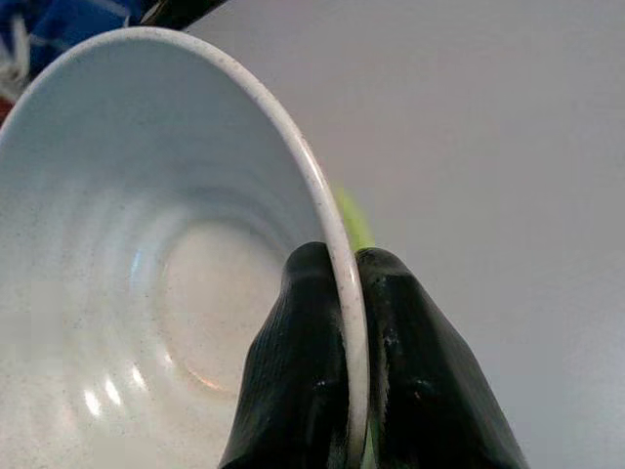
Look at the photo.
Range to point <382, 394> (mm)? 63 mm
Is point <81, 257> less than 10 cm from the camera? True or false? false
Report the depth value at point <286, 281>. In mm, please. 78 mm
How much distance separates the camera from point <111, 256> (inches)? 6.2 in
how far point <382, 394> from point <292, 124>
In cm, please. 4.9 cm
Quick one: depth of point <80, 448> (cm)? 14.7 cm
